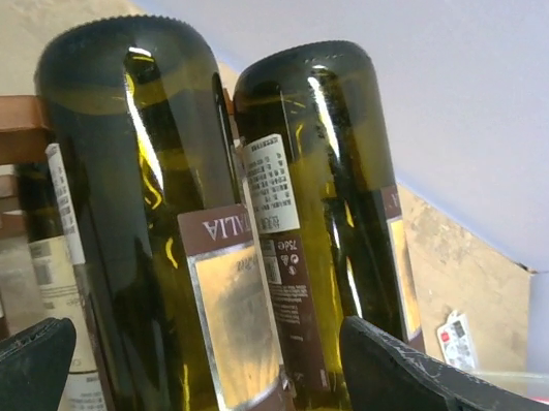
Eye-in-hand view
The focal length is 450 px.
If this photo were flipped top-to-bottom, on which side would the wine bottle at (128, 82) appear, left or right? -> left
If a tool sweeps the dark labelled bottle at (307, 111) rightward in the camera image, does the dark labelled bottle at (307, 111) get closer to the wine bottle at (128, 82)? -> no
